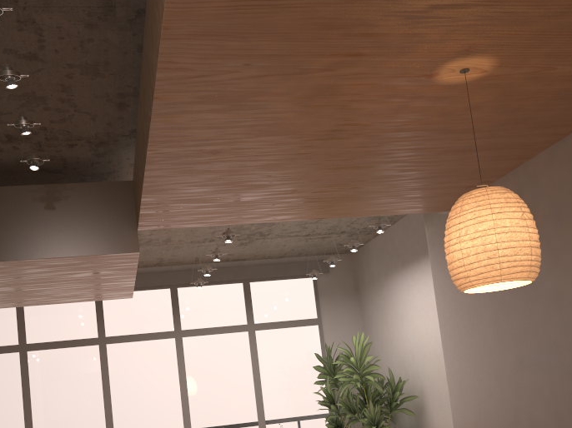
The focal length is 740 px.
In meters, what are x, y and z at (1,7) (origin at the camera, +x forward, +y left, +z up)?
(2.95, 1.10, 0.79)

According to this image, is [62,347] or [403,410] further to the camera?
[62,347]

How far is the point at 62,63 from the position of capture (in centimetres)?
430

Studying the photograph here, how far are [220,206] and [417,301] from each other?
4.07 meters

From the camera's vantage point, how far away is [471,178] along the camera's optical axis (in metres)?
5.42

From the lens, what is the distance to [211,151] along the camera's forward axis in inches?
166

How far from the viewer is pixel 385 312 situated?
9.64 metres

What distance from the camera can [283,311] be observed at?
33.8 feet

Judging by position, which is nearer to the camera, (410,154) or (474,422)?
(410,154)

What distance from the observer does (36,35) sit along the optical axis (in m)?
3.98

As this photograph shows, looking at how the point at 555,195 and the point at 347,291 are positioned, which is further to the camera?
the point at 347,291

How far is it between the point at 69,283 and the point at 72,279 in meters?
0.19

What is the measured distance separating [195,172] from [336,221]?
4387 mm

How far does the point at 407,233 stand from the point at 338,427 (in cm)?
272

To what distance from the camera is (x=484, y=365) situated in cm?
577

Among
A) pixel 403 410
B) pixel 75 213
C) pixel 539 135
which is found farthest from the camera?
pixel 403 410

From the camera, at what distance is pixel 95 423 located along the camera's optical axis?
9306mm

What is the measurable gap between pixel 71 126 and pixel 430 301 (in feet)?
15.4

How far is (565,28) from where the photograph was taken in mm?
3319

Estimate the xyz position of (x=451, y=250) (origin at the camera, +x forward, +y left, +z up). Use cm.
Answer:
(332, -74, -16)

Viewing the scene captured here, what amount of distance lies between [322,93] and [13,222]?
2938 mm

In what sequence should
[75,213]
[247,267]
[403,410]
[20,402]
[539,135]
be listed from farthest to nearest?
[247,267]
[20,402]
[403,410]
[75,213]
[539,135]

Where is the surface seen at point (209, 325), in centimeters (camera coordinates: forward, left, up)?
(1000, 105, -152)
